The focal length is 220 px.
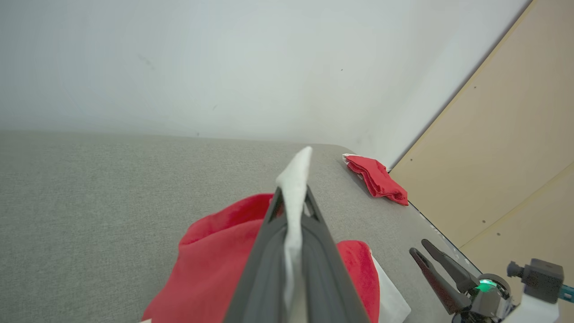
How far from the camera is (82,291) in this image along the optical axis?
0.626ft

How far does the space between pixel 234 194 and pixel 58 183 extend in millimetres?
222

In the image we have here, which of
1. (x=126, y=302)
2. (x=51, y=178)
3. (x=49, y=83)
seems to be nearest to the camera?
(x=126, y=302)

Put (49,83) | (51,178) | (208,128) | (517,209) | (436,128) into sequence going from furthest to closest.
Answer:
(436,128) → (517,209) → (208,128) → (49,83) → (51,178)

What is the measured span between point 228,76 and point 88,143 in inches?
13.30

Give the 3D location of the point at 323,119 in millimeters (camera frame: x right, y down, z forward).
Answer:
(148, -137, 856)

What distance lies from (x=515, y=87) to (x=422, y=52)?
0.575m

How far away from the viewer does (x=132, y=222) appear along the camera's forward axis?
0.849 feet

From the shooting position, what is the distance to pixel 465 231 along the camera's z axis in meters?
1.165

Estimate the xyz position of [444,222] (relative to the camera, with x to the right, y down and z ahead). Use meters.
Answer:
(0.912, 0.388, 1.243)

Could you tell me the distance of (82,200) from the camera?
0.256 meters

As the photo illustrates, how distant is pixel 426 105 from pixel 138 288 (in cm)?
136.0

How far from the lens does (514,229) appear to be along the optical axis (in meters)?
1.012

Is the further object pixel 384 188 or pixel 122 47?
pixel 384 188

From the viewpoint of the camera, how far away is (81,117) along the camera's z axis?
461 mm

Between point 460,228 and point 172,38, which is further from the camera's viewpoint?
point 460,228

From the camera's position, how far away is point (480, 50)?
1060mm

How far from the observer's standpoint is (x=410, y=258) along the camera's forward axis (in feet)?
1.391

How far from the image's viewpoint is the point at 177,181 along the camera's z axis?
33.5cm

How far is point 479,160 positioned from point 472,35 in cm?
61.9

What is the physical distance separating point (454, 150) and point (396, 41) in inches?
31.58

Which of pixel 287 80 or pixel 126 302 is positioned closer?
pixel 126 302

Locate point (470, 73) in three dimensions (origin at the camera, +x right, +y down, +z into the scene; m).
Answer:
(1.000, -0.442, 1.153)
